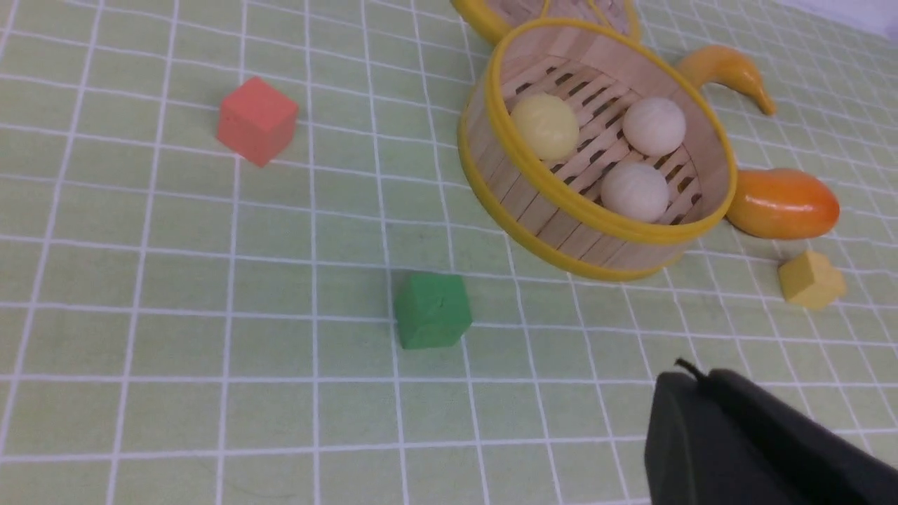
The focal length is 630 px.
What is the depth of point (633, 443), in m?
0.43
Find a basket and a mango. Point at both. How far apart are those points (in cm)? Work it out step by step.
Basket: pixel (569, 58), depth ≈ 56.8 cm
Mango: pixel (783, 209), depth ≈ 55.6 cm
Offset across the image ≈ 23.0 cm
Depth offset = 56.8 - 55.6 = 1.2 cm
Straight-line distance = √(offset across the image² + depth offset²) = √(23.0² + 1.2²) = 23.0 cm
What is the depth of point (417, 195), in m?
0.48
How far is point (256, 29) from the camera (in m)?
0.51
